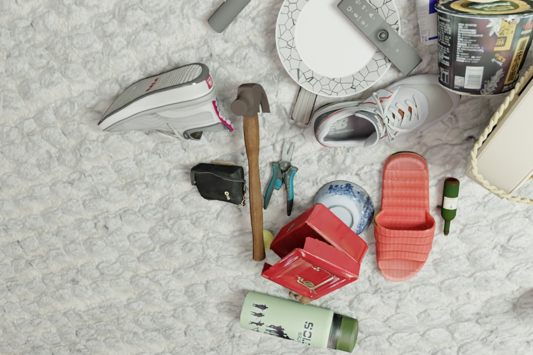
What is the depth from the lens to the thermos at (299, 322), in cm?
91.2
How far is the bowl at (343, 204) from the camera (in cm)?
81.1
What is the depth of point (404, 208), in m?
0.754
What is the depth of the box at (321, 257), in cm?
80.3
